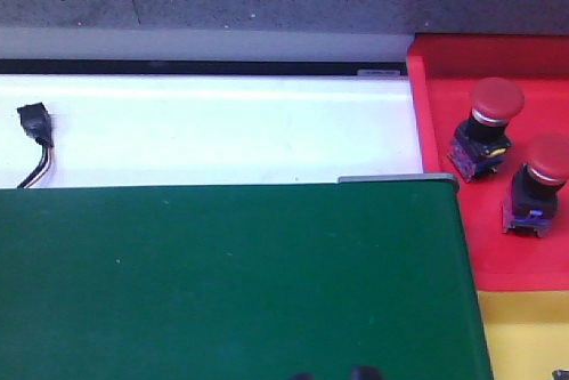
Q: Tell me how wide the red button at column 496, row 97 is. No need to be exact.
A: 37 mm
